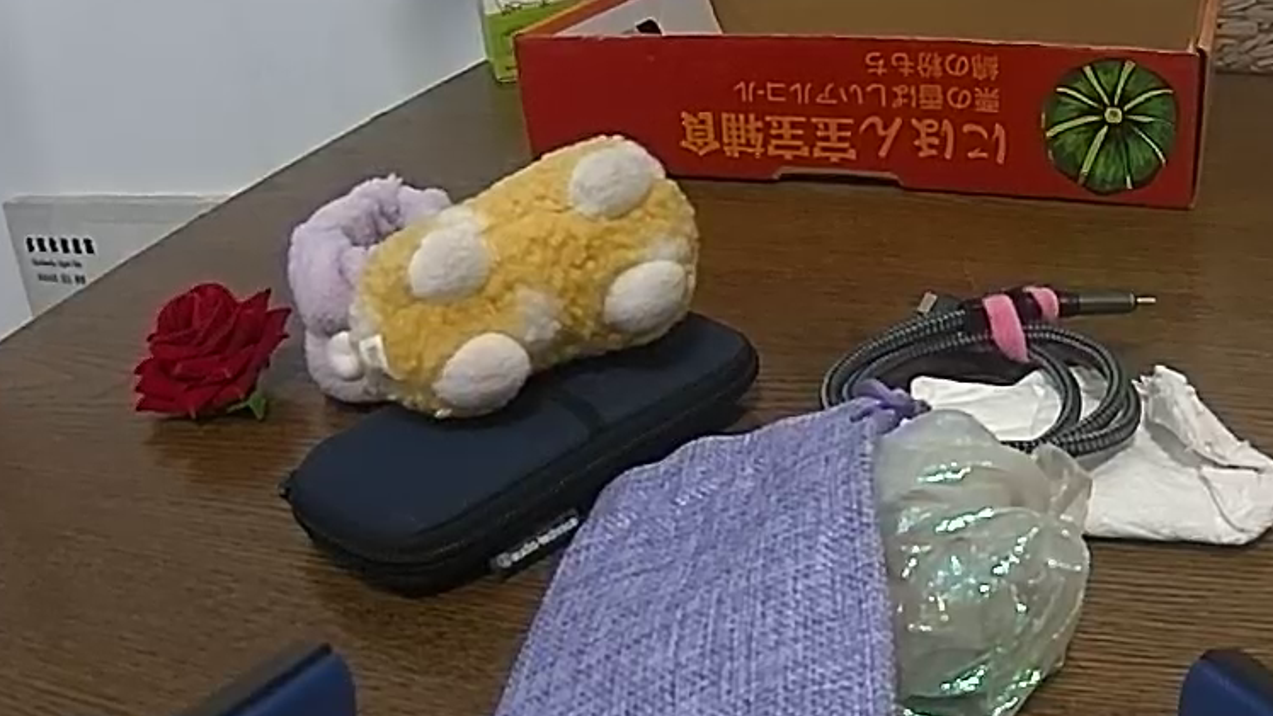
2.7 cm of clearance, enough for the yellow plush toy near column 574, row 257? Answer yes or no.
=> No
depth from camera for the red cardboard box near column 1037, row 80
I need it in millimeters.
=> 518 mm
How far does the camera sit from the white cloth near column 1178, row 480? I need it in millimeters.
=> 320 mm
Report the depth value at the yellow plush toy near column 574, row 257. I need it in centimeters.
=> 33.5 cm
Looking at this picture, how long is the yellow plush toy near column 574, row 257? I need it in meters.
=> 0.099 m
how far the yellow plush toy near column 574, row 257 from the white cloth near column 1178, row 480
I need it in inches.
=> 6.7 in
